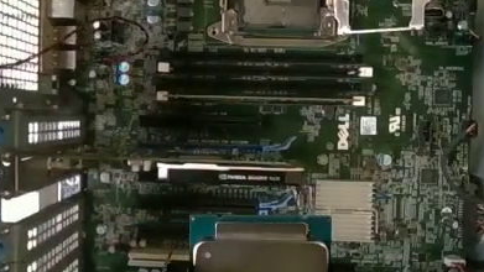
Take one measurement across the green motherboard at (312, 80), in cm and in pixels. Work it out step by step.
Physical size ≈ 29.2 cm
Edge pixels: (77, 87), (470, 76)
Size in the image = √((470 − 77)² + (87 − 76)²) = 393 px
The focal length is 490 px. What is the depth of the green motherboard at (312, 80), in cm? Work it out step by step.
Depth = focal length × physical size ÷ size in the image = 490 × 29.2 ÷ 393 = 36.4 cm
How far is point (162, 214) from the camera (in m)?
0.371
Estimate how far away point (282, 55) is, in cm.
36.0
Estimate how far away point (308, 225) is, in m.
0.163
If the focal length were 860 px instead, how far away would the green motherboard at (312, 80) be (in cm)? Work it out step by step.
Depth = focal length × physical size ÷ size in the image = 860 × 29.2 ÷ 393 = 63.9 cm
